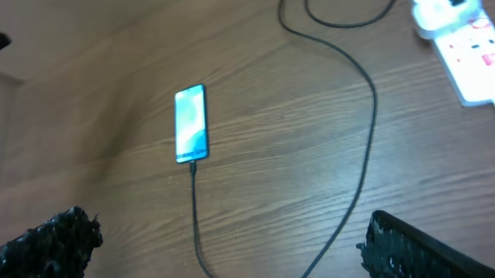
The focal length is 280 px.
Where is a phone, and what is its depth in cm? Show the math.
Location: (192, 130)
Opposite edges: (188, 87), (192, 160)
Span in the image = sqrt((192 - 188)^2 + (160 - 87)^2) = 73 px
Real span ≈ 15.7 cm
Depth = focal length * real span / span in the image = 280 * 15.7 / 73 = 60.2 cm
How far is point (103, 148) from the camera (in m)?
0.693
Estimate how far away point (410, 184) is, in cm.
37.3
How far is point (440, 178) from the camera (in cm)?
35.9
